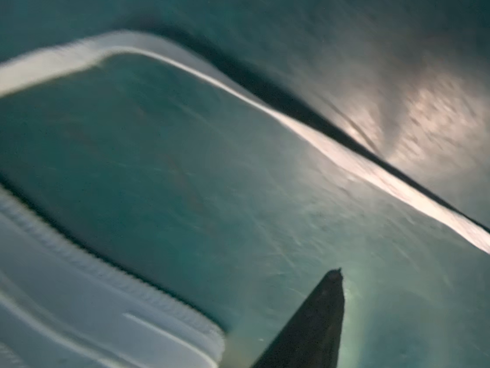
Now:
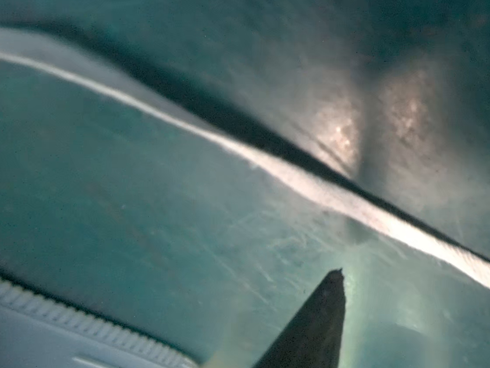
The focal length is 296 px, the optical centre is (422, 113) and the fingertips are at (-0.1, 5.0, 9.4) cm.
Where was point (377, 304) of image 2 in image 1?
[386, 268]
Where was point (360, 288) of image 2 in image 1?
[373, 253]
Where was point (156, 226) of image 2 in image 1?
[212, 192]
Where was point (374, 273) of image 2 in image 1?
[386, 237]
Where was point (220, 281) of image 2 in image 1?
[256, 244]
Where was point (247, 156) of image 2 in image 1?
[294, 132]
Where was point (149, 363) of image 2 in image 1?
[184, 325]
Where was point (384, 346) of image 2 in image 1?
[390, 313]
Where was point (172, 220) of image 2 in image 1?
[226, 186]
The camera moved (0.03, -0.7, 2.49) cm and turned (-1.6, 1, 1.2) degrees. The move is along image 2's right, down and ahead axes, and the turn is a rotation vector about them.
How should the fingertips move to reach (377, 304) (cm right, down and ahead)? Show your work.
Same point in image 1: (386, 268)
Lens distortion: small
Corrected for the turn = (386, 268) rotated by (1.6, -1, -1.2) degrees = (384, 259)
Shift in y = 259 - 304 = -45 px
Pixels from centre = 259 - 113 = 146 px
Depth = (focal length × move down - pixels from centre × move ahead) / shift = (296 × (-0.7) - 146 × 2.49) / (-45) = (-207.2 - 363.54) / (-45) = -570.74 / (-45) = 12.7 cm
Right of the camera ≈ -2.0 cm
Down from the camera ≈ 7.7 cm
Offset = (right, down, depth) - fingertips = (-2.0, 7.7, 12.7) - (-0.1, 5.0, 9.4) = (-1.9, 2.7, 3.3) cm
If I closed now, would that point be between the fingertips? no
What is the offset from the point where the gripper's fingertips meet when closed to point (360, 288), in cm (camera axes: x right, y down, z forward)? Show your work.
Same point in image 1: (373, 253)
Lens distortion: small
Corrected for the turn = (373, 253) rotated by (1.6, -1, -1.2) degrees = (371, 244)
Shift in y = 244 - 288 = -44 px
Pixels from centre = 244 - 113 = 131 px
Depth = (focal length × move down - pixels from centre × move ahead) / shift = (296 × (-0.7) - 131 × 2.49) / (-44) = (-207.2 - 326.19) / (-44) = -533.39 / (-44) = 12.1 cm
Right of the camera ≈ -2.6 cm
Down from the camera ≈ 6.7 cm
Offset = (right, down, depth) - fingertips = (-2.6, 6.7, 12.1) - (-0.1, 5.0, 9.4) = (-2.5, 1.7, 2.7) cm
If I closed now, would that point be between the fingertips? no
